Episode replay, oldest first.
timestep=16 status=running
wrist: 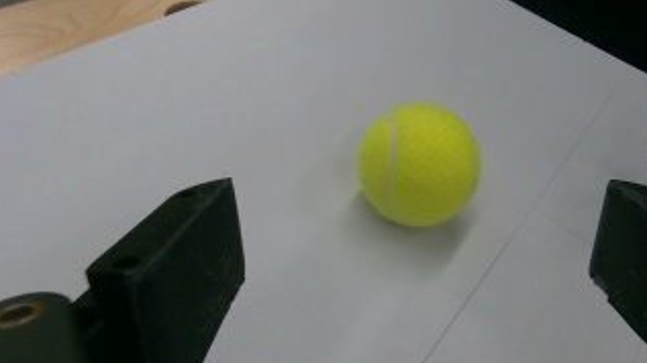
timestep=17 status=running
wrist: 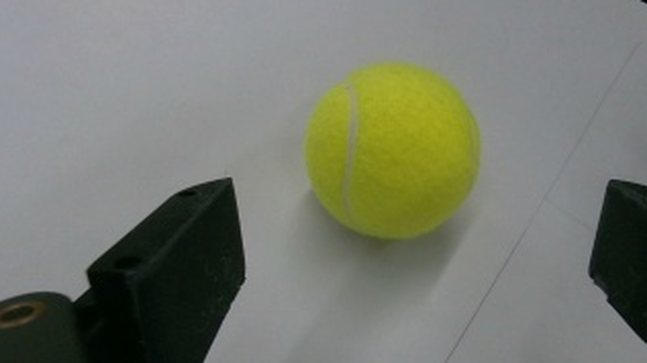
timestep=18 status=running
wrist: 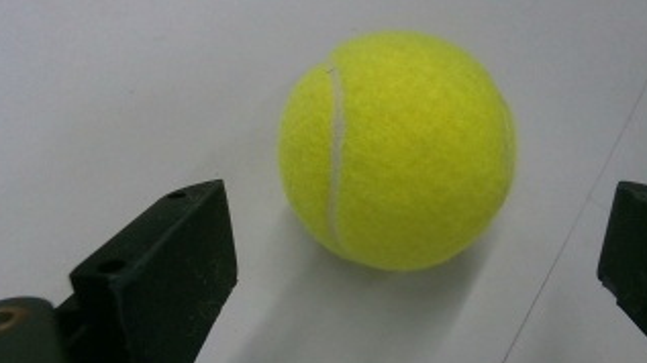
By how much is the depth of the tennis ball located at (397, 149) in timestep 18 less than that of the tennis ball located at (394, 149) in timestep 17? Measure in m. 0.045 meters
